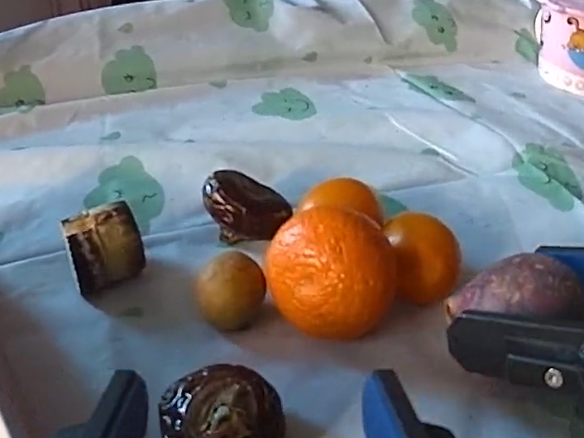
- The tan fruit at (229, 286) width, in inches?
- 1.0 in, roughly.
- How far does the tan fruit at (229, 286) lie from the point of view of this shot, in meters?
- Close to 0.177 m.
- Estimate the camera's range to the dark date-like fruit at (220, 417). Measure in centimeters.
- 13.0 cm, roughly.
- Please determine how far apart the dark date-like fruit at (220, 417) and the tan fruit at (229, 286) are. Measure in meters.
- Roughly 0.056 m.
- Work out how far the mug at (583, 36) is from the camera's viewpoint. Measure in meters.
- It's roughly 0.343 m from the lens.
